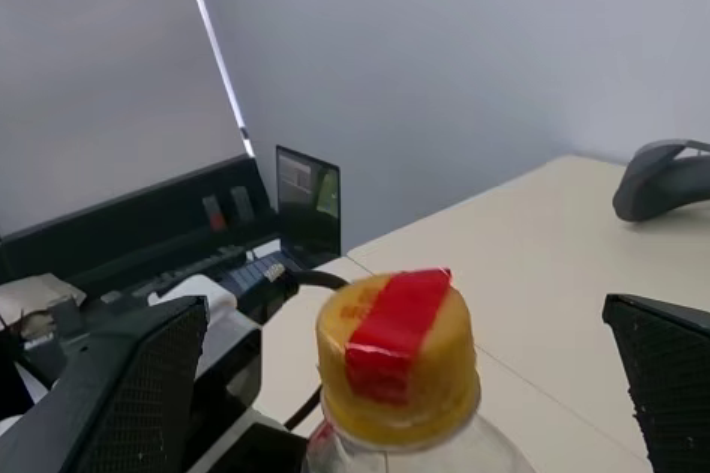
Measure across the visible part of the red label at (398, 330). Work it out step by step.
Actual span ≈ 1.0 cm
Edges: (364, 318), (423, 340)
Apparent span = √((423 − 364)² + (340 − 318)²) = 63 px
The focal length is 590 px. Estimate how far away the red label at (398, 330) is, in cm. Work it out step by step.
Distance = focal length × actual span ÷ apparent span = 590 × 1.0 ÷ 63 = 9.4 cm
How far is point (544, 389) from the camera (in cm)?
44.3
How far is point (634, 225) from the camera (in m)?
0.621
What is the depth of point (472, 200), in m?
0.795
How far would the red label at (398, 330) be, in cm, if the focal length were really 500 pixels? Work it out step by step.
Distance = focal length × actual span ÷ apparent span = 500 × 1.0 ÷ 63 = 7.9 cm
